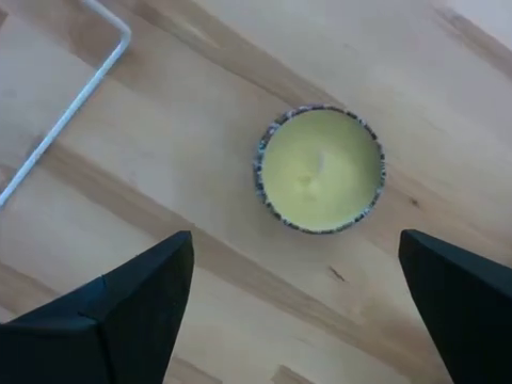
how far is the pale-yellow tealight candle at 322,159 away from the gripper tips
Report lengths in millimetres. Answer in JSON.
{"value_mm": 66}
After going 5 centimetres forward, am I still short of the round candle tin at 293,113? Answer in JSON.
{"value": true}
